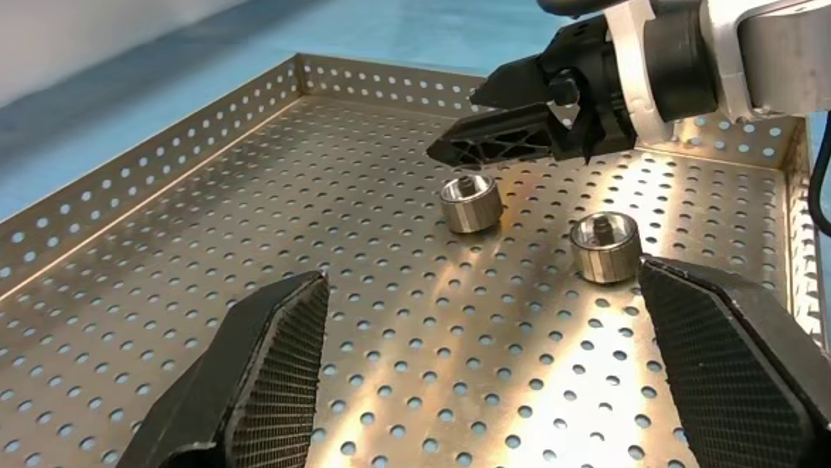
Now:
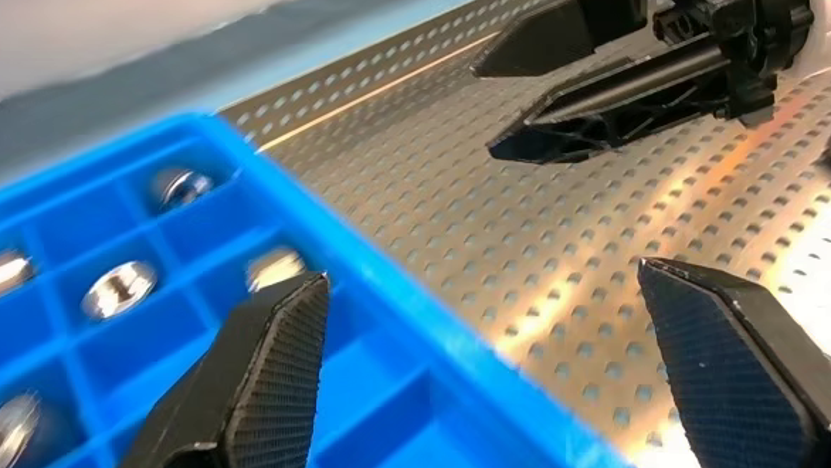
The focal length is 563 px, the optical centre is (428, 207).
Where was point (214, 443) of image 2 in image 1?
on the gripper
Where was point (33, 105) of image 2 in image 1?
out of view
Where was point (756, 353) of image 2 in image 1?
on the gripper
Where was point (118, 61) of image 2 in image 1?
out of view
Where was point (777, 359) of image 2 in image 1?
on the gripper
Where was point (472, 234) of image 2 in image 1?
hidden
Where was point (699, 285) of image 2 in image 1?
on the gripper
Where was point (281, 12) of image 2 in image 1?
out of view
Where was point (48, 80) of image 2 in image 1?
out of view
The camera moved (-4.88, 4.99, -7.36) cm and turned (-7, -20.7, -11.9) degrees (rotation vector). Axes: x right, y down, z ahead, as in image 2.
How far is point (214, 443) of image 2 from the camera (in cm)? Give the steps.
Match in image 1: it moves with the camera, so can't triangulate
Depth ≈ 6.1 cm
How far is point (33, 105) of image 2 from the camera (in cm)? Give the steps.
Match in image 1: out of view, so can't triangulate
Depth ≈ 52.2 cm
